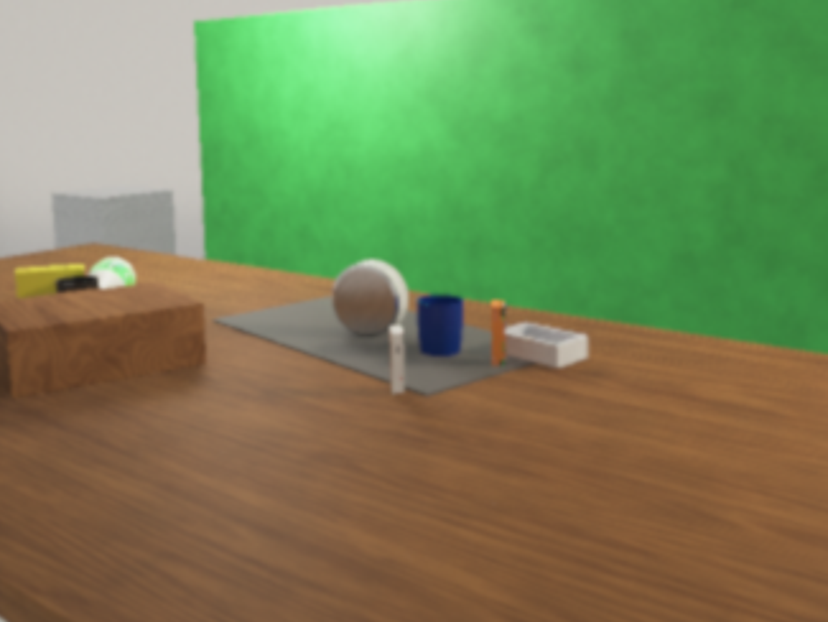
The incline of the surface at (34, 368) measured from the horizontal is 90°.
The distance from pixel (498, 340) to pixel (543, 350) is 4.9cm.
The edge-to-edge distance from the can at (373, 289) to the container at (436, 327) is 3.8cm.
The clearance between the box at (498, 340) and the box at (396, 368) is 10.8cm.
